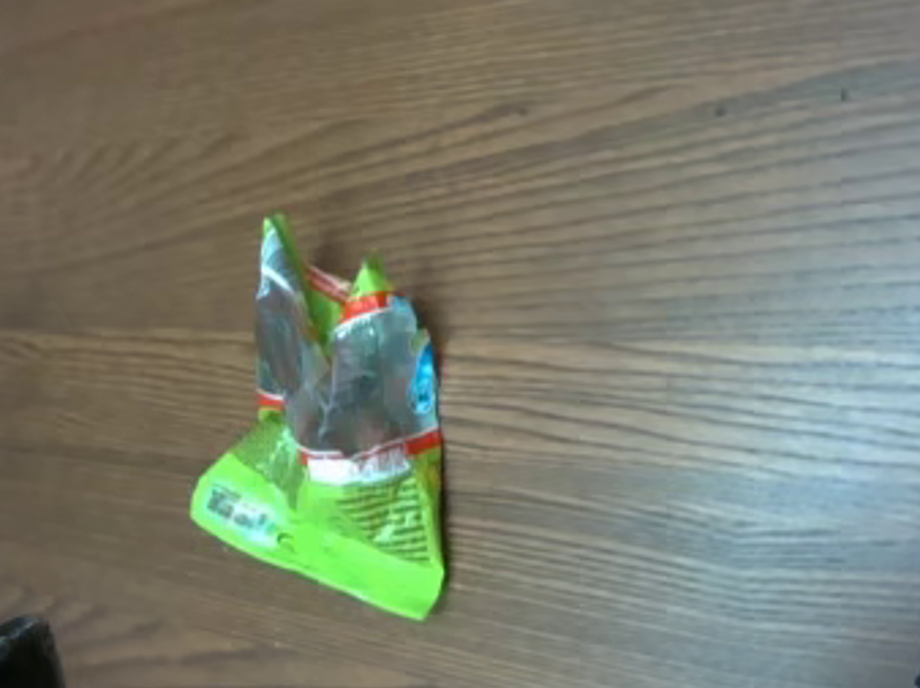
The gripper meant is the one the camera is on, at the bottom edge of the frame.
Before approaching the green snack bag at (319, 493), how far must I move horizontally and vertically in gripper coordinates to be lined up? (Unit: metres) 0.078m left, then 0.163m down
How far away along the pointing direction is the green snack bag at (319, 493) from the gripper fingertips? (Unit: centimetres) Roughly 27.0cm
